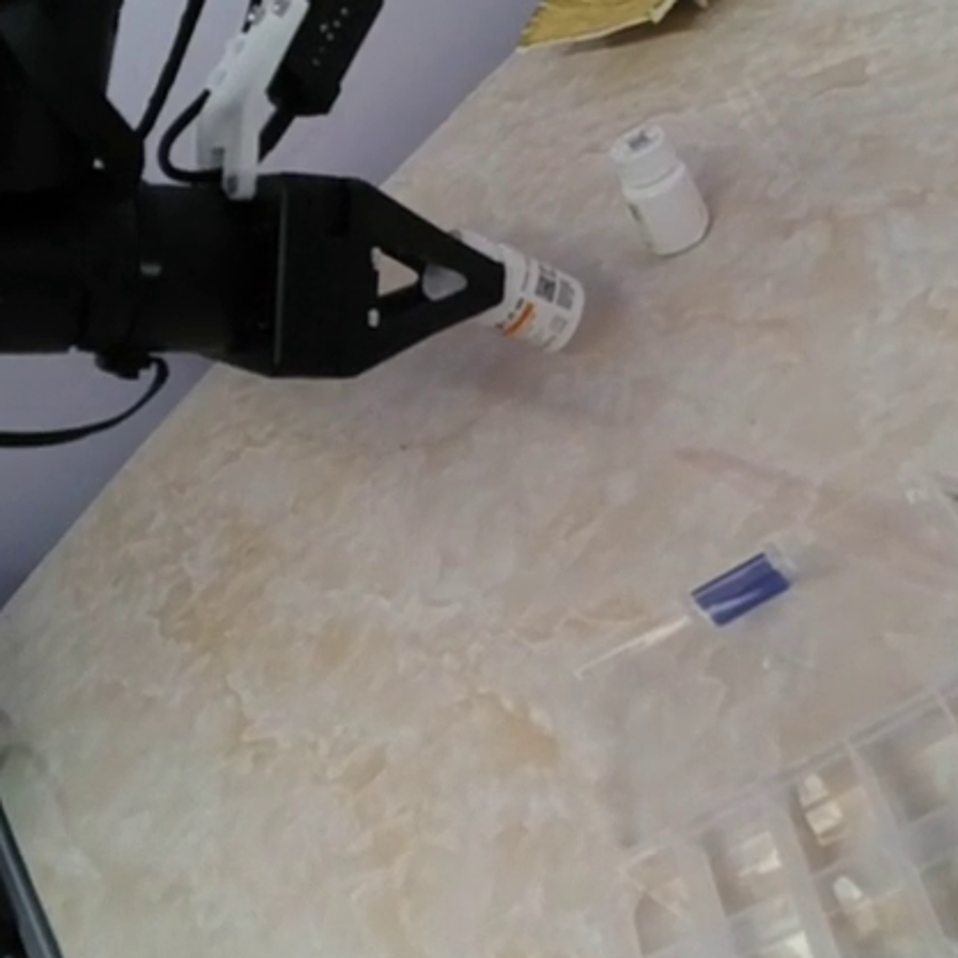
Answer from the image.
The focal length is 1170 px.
[INFO] the white bottle at (662, 198) est. width: 2.8 centimetres
[INFO] the white bottle at (662, 198) actual length: 5.4 centimetres
[INFO] the white bottle at (662, 198) camera distance: 47.9 centimetres
